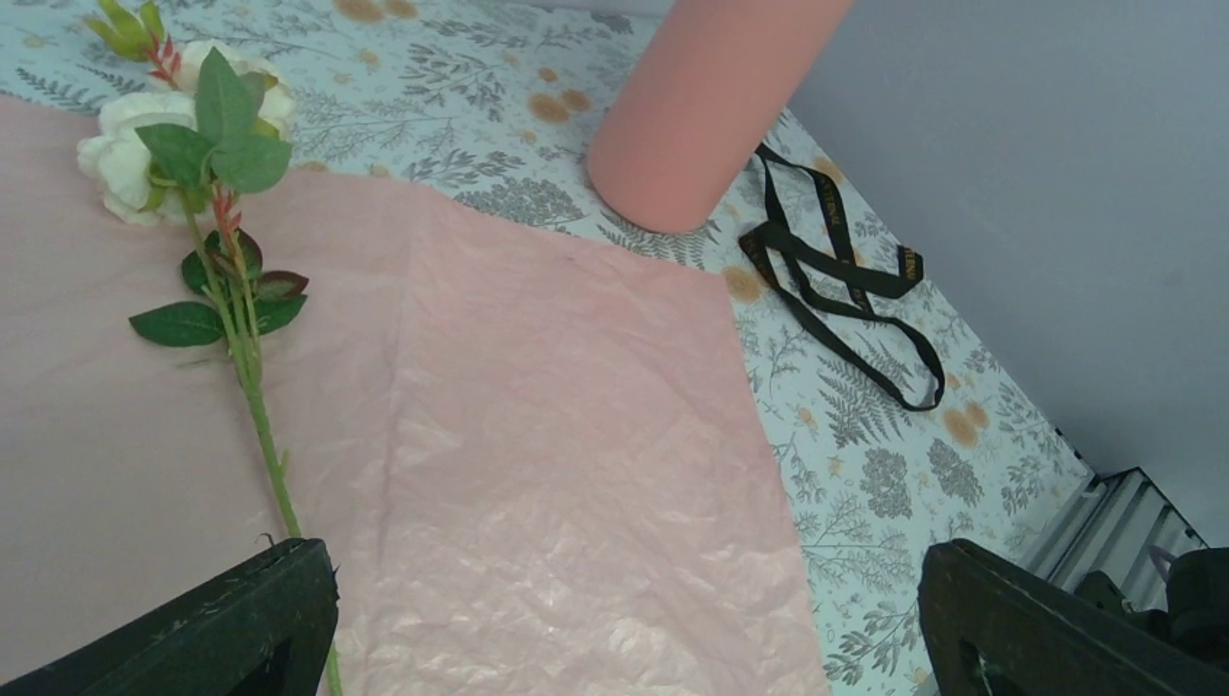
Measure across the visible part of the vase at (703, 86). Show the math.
Physical size ≈ 10.9 cm
Edges: (646, 48), (768, 129)
Size in the image = √((768 - 646)² + (129 - 48)²) = 146 px
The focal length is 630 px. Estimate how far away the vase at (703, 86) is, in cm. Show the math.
Depth = focal length × physical size / size in the image = 630 × 10.9 / 146 = 47.0 cm
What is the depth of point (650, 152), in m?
0.48
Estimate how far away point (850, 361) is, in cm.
56.5
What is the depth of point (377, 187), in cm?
43.3
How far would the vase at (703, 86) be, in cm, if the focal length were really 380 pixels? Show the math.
Depth = focal length × physical size / size in the image = 380 × 10.9 / 146 = 28.4 cm
